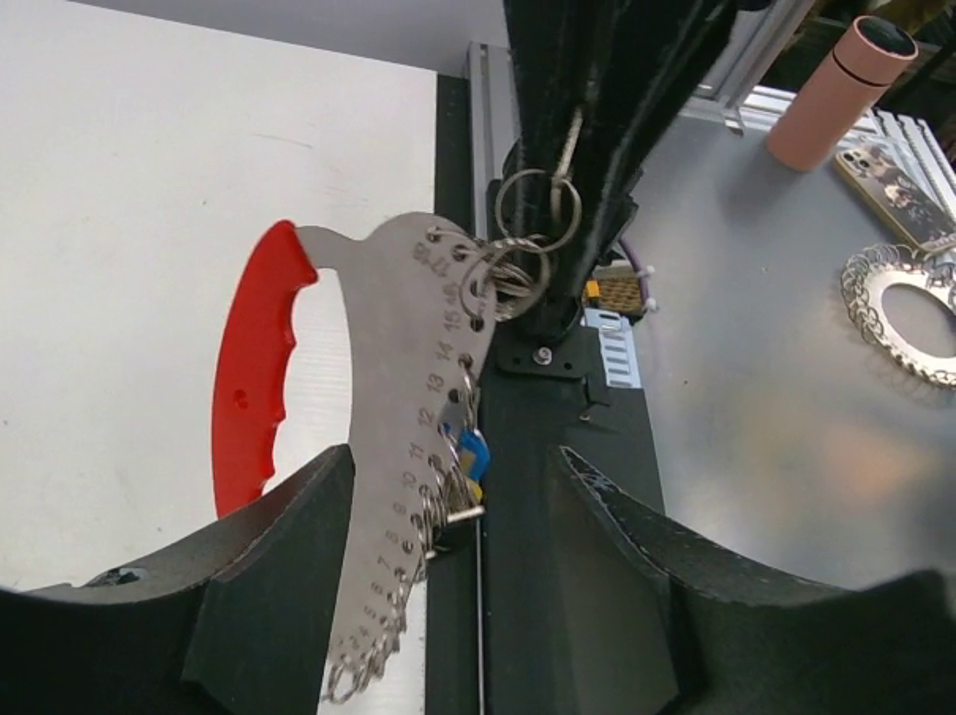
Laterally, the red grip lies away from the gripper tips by 0.058 m to the left.
